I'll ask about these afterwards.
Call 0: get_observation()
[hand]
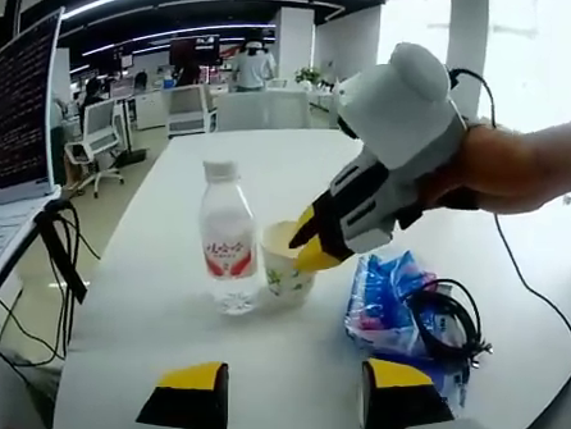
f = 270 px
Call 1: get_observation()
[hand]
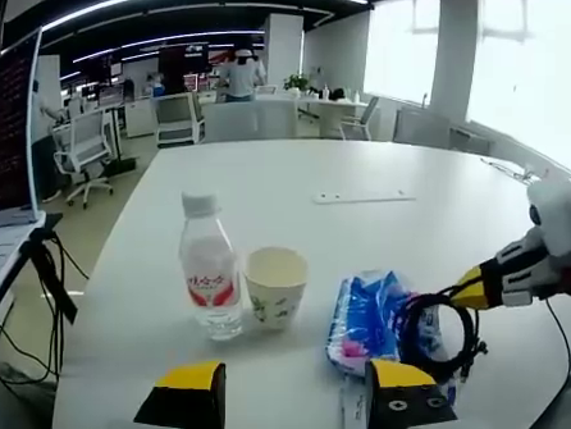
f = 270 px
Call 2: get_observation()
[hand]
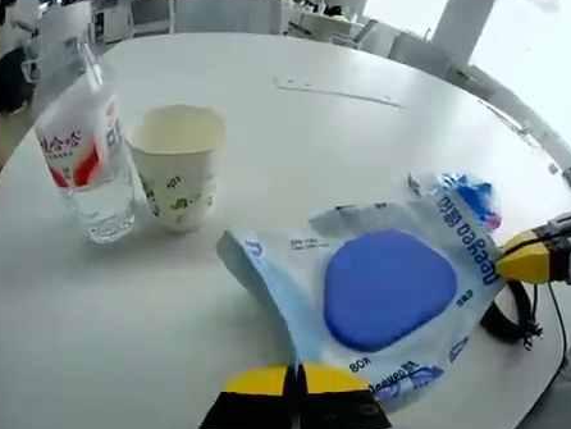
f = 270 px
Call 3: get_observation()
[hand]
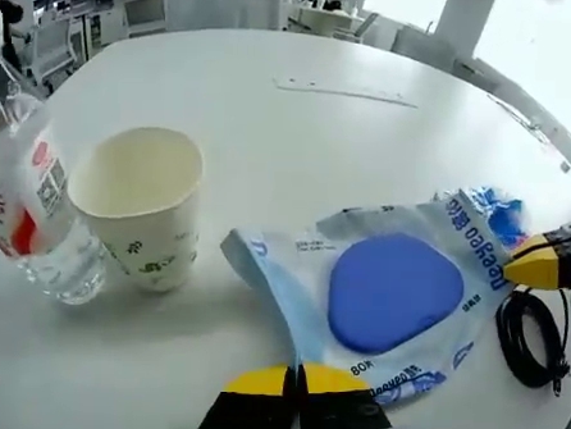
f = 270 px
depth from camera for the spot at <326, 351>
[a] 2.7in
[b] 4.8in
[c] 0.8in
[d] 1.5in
[b]
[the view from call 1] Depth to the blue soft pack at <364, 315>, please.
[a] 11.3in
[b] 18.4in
[a]
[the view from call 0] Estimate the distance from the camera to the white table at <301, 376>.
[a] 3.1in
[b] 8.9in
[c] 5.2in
[b]
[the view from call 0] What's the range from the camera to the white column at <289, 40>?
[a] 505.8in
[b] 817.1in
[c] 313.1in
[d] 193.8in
[d]
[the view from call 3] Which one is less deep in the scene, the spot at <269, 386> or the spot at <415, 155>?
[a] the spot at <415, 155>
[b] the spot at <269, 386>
[b]
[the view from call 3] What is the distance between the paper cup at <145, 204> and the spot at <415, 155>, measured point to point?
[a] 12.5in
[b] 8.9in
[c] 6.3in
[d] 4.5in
[a]
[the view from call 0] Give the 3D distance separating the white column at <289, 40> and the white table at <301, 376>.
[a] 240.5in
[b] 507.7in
[a]
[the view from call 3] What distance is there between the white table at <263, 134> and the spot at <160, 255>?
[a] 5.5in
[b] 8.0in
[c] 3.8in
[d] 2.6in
[b]
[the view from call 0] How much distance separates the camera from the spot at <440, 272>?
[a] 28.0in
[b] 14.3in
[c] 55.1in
[b]
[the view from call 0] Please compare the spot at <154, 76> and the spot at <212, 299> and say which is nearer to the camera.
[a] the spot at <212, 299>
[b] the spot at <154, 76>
[a]
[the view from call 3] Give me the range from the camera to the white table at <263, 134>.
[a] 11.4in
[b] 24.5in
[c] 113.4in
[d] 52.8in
[a]
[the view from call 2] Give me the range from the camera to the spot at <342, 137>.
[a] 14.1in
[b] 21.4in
[a]
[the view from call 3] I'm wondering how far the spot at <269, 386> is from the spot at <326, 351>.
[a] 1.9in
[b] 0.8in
[a]
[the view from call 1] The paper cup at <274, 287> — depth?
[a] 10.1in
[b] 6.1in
[a]
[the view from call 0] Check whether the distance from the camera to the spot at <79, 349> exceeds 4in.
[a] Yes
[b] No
[a]
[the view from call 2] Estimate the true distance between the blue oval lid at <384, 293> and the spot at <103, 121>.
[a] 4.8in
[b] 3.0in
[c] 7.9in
[c]
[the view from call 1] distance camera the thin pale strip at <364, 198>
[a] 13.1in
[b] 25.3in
[b]
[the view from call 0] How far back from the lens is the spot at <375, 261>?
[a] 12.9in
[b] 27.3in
[a]
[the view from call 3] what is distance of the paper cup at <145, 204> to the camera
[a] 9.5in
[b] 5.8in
[b]
